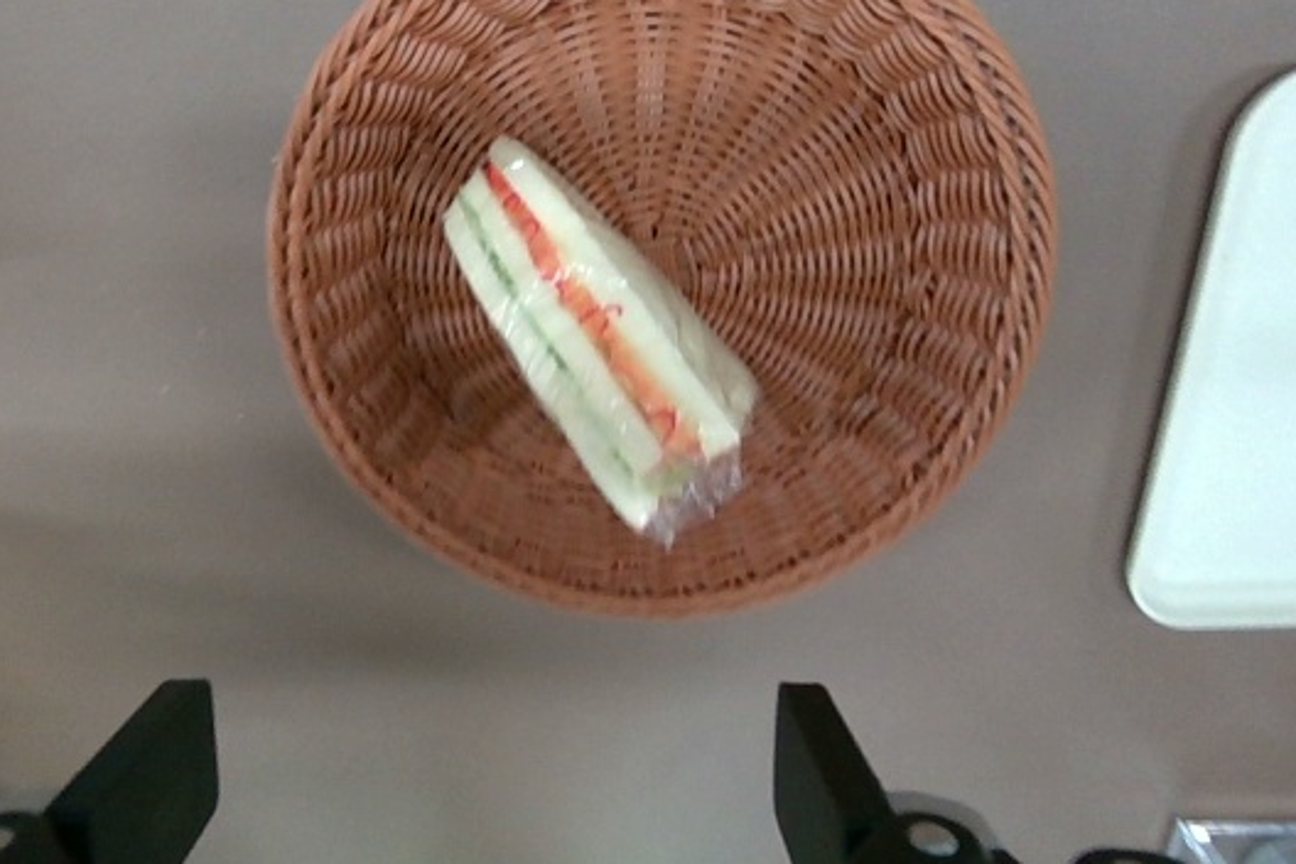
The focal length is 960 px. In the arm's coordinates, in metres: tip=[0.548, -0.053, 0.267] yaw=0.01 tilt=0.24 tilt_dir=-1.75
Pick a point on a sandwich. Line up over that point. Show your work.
Sandwich: pixel (597, 339)
Where the gripper would land: (558, 339)
Gap right in the picture ≈ 0.014 m
Gap up in the picture ≈ 0.002 m
Picture right, in the arm's axes = (cos(yaw), sin(yaw)) = (cos(0.01), sin(0.01)) = (1.000, 0.010)
Picture up, in the arm's axes = (-sin(yaw), cos(yaw)) = (-0.010, 1.000)
Move = gap right * picture right + gap up * picture up = 0.014 * (1.000, 0.010) + 0.002 * (-0.010, 1.000) = (0.014, 0.002) m
Goal = tip + move = (0.548, -0.053) + (0.014, 0.002) = (0.562, -0.051) m
Length of the move = sqrt(0.014^2 + 0.002^2) = 0.014 m
Lined up before moving (within 0.02 m)? 0.014 < 0.02, so yes
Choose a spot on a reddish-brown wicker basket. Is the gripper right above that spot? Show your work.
Reddish-brown wicker basket: pixel (887, 158)
Where the gripper would land: (558, 339)
Gap right in the picture ≈ 0.127 m
Gap up in the picture ≈ 0.050 m
Picture right, in the arm's axes = (cos(yaw), sin(yaw)) = (cos(0.01), sin(0.01)) = (1.000, 0.010)
Picture up, in the arm's axes = (-sin(yaw), cos(yaw)) = (-0.010, 1.000)
Move = gap right * picture right + gap up * picture up = 0.127 * (1.000, 0.010) + 0.050 * (-0.010, 1.000) = (0.127, 0.051) m
Goal = tip + move = (0.548, -0.053) + (0.127, 0.051) = (0.675, -0.002) m
Length of the move = sqrt(0.127^2 + 0.051^2) = 0.137 m
Lined up (within 0.02 m)? 0.137 >= 0.02, so no
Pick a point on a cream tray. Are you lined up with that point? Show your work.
Cream tray: pixel (1262, 379)
Where the gripper would land: (558, 339)
Gap right in the picture ≈ 0.309 m
Gap up in the picture ≈ -0.049 m
Picture right, in the arm's axes = (cos(yaw), sin(yaw)) = (cos(0.01), sin(0.01)) = (1.000, 0.010)
Picture up, in the arm's axes = (-sin(yaw), cos(yaw)) = (-0.010, 1.000)
Move = gap right * picture right + gap up * picture up = 0.309 * (1.000, 0.010) + (-0.049) * (-0.010, 1.000) = (0.309, -0.046) m
Goal = tip + move = (0.548, -0.053) + (0.309, -0.046) = (0.857, -0.099) m
Length of the move = sqrt(0.309^2 + (-0.046)^2) = 0.312 m
Lined up (within 0.02 m)? 0.312 >= 0.02, so no
